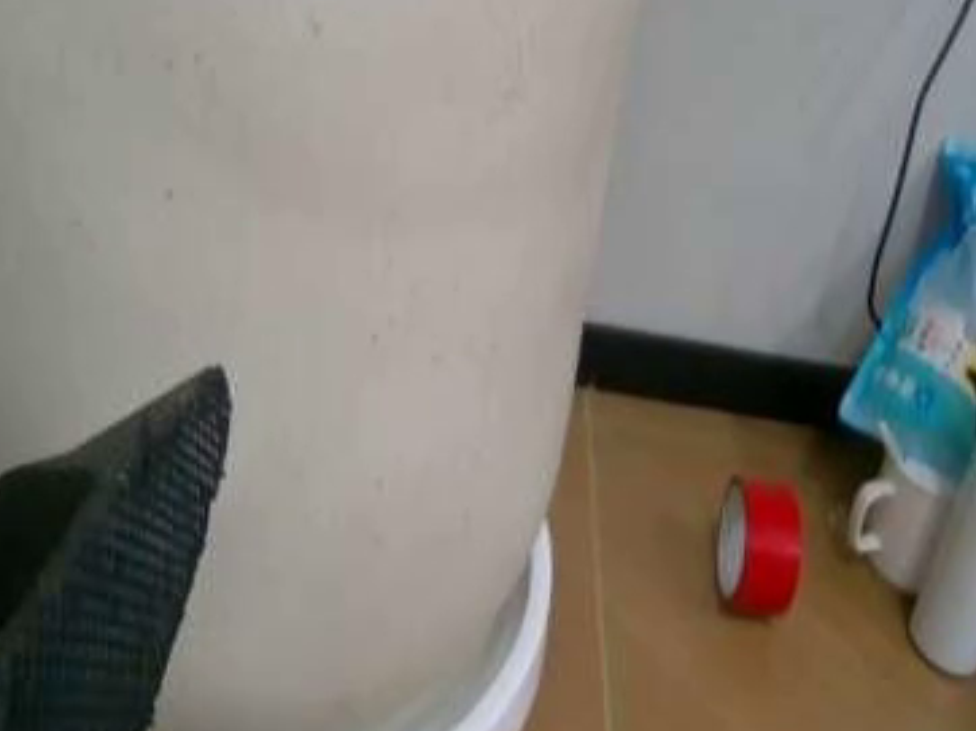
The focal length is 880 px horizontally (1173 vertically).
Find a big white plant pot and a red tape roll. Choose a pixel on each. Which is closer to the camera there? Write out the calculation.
Big white plant pot: at (252, 217), depth ≈ 32.8 cm
Red tape roll: at (753, 543), depth ≈ 75.4 cm
Comparison: 32.8 < 75.4
Closer to the camera: big white plant pot
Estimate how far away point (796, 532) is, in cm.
76.1
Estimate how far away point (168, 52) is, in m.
0.298
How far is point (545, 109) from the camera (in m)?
0.370
